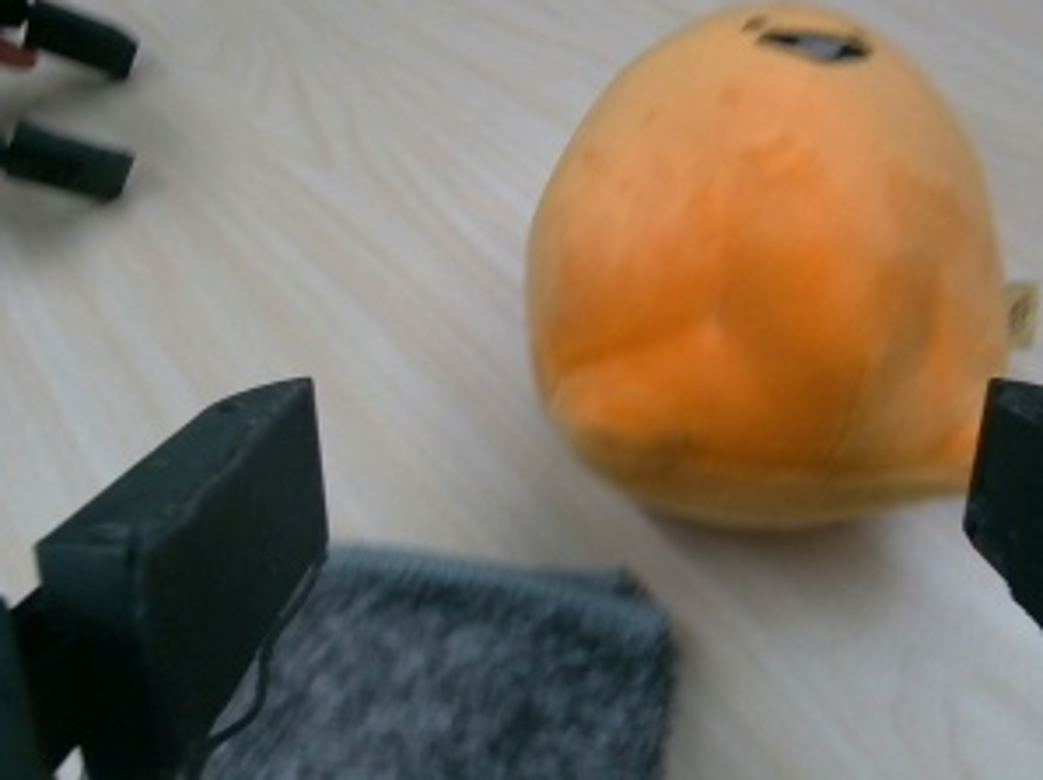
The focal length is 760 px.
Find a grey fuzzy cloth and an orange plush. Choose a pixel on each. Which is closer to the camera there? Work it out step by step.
Grey fuzzy cloth: pixel (460, 666), depth ~ 19.5 cm
Orange plush: pixel (768, 341), depth ~ 15.7 cm
Compare the depths: 15.7 < 19.5
Closer to the camera: orange plush
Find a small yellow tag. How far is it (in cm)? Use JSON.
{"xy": [1027, 316], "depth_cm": 25.7}
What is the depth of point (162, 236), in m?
0.304
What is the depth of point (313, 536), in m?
0.089
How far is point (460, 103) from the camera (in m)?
0.337
